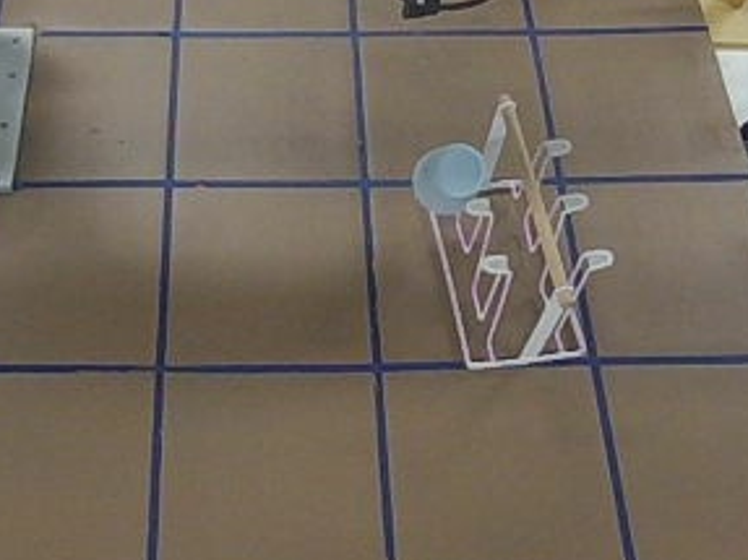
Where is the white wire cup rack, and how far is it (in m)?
(514, 285), 1.111 m
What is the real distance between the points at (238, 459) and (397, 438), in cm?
17.0
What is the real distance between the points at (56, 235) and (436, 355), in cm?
46.5
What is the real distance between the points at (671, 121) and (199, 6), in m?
0.64
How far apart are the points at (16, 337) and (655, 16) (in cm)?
93.3
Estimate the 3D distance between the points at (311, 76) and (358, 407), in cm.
45.4
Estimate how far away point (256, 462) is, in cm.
100.9
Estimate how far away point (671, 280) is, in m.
1.11
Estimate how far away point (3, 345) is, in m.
1.08
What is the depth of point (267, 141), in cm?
121.0
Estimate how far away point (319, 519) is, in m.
0.98
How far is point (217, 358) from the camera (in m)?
1.07
